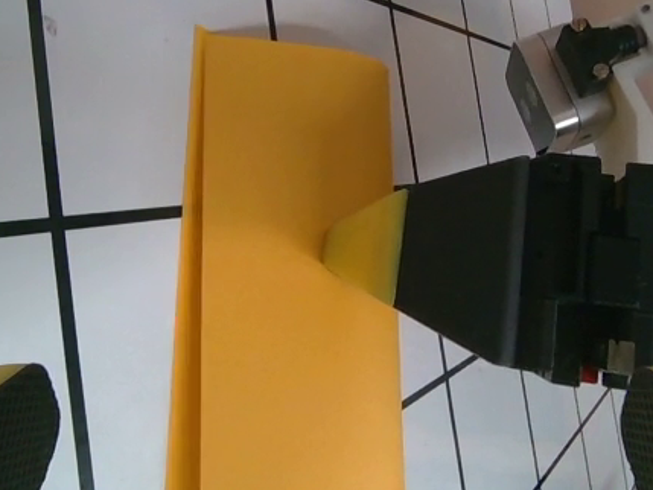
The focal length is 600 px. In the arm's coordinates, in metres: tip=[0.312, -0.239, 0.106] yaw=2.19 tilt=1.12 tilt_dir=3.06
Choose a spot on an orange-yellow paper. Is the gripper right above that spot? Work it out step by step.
Orange-yellow paper: at (288, 382)
Going straight down, the gripper lands at: (27, 379)
Error right in the picture: about 0.076 m
Error up in the picture: about -0.002 m
Picture right, in the arm's axes = (cos(yaw), sin(yaw)) = (cos(2.19), sin(2.19)) = (-0.580, 0.814)
Picture up, in the arm's axes = (-sin(yaw), cos(yaw)) = (-0.814, -0.580)
Move = error right * picture right + error up * picture up = 0.076 * (-0.580, 0.814) + (-0.002) * (-0.814, -0.580) = (-0.042, 0.063) m
New position = tip + move = (0.312, -0.239) + (-0.042, 0.063) = (0.270, -0.176) m
Length of the move = sqrt((-0.042)^2 + 0.063^2) = 0.076 m
Lined up (within 0.02 m)? 0.076 >= 0.02, so no
